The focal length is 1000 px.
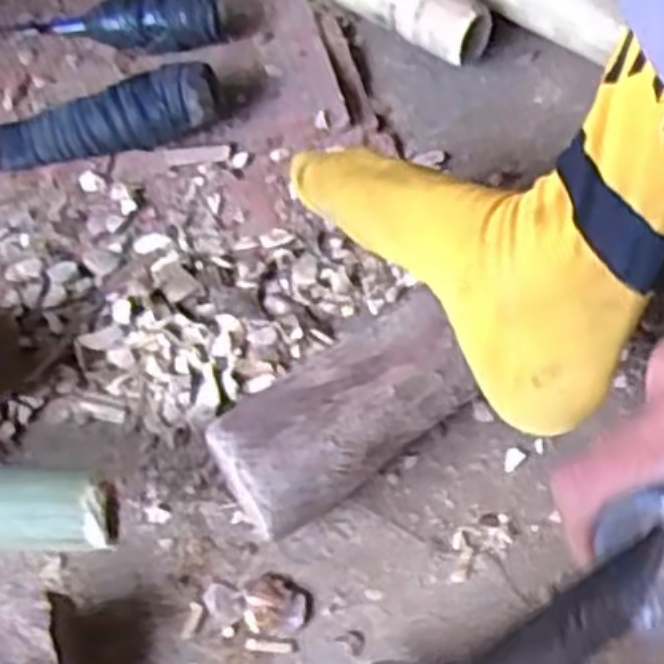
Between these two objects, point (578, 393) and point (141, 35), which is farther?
point (141, 35)

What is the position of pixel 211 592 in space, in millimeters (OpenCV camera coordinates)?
(-60, 132, 512)

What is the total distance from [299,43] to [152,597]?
0.365 m

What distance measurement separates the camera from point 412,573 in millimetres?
511

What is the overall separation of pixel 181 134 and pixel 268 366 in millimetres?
168

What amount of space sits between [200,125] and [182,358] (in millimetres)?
156

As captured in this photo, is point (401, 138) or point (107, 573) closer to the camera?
point (107, 573)

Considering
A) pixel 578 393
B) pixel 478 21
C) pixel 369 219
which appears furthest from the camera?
pixel 478 21

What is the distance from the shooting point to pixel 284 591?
50.8cm

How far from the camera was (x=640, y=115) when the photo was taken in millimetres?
404

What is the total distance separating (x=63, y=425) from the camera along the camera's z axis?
56.6cm

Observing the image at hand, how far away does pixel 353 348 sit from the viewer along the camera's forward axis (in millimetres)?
513

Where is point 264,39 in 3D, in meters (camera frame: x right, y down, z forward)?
(-0.044, -0.197, 0.684)

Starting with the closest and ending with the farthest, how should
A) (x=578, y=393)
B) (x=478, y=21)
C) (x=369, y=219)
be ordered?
(x=578, y=393) < (x=369, y=219) < (x=478, y=21)

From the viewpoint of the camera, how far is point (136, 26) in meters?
0.669

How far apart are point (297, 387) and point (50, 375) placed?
5.99 inches

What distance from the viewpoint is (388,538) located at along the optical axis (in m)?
0.522

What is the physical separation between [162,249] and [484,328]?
236 mm

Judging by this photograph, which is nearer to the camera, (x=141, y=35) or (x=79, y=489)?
(x=79, y=489)

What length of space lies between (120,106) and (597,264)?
0.336 m

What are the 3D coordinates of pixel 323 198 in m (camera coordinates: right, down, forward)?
(-0.003, -0.069, 0.521)

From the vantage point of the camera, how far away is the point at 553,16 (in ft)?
2.068

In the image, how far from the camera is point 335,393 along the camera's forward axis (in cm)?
49.6
